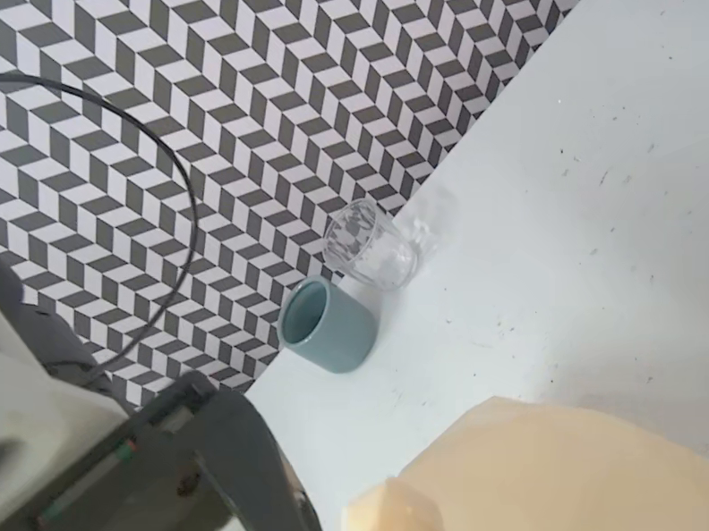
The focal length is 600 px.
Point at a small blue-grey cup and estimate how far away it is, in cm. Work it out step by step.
Position in the image: (328, 328)
Edge pixels: (284, 302), (371, 348)
Apparent span = √((371 - 284)² + (348 - 302)²) = 98 px
Actual span ≈ 10.2 cm
Distance = focal length × actual span / apparent span = 600 × 10.2 / 98 = 62.4 cm
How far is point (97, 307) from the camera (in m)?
0.68
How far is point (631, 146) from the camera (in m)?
0.51
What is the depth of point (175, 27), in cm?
55.4
